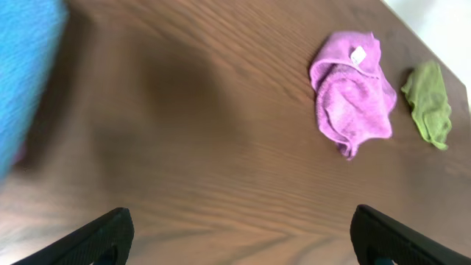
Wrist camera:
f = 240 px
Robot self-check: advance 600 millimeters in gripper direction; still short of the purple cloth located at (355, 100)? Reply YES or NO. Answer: NO
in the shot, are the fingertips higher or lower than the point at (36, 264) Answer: higher
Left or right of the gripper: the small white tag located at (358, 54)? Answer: right
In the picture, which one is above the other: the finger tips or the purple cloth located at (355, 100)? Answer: the purple cloth located at (355, 100)
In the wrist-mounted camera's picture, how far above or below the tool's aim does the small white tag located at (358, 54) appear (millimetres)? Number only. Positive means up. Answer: +19
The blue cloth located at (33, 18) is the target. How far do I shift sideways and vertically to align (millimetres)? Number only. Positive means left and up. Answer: +103, +71
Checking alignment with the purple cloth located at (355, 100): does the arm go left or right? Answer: right
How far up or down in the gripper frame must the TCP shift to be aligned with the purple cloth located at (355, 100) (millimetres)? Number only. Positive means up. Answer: -42
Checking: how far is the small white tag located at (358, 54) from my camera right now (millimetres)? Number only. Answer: 365
